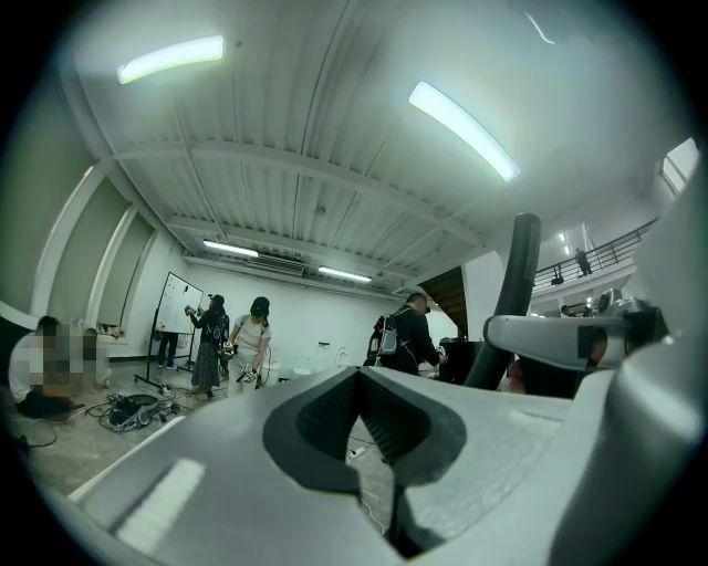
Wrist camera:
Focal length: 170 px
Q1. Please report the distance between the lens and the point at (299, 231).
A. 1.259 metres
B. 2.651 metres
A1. B. 2.651 metres

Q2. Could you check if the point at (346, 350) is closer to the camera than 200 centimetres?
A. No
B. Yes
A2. A. No

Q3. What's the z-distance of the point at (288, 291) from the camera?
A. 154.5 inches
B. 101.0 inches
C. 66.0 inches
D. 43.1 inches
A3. A. 154.5 inches

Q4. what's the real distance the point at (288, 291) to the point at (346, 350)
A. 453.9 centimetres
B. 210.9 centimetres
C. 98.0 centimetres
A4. B. 210.9 centimetres

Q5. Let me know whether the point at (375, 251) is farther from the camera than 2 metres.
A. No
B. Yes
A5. B. Yes

